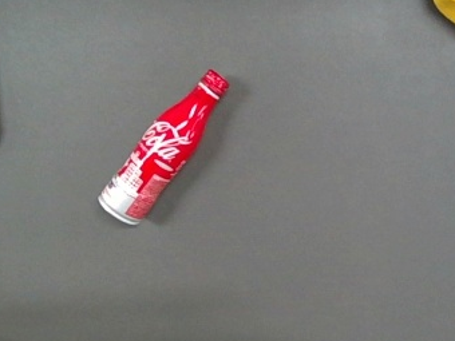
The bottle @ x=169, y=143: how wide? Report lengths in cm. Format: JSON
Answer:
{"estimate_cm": 5.1}
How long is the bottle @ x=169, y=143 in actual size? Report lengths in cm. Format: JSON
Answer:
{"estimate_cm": 18.9}
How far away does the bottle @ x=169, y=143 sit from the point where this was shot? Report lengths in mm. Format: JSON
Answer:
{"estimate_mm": 539}
